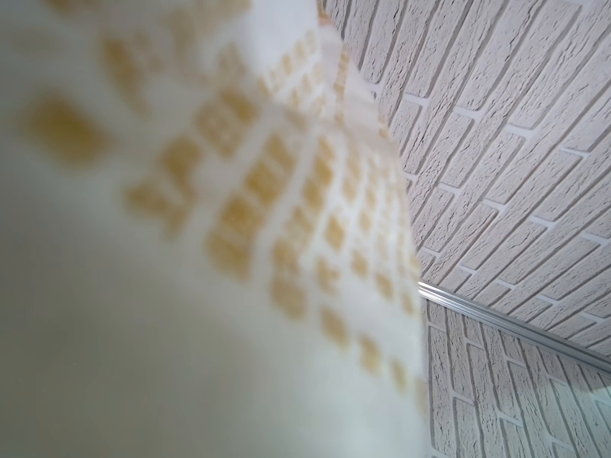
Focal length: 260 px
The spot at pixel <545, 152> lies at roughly 19 inches from the camera.
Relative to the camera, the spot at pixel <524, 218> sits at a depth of 22 inches.
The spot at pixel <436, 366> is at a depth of 24 inches.
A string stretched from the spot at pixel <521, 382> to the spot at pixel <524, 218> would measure 14 inches.
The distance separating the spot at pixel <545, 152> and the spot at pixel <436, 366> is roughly 18 inches.
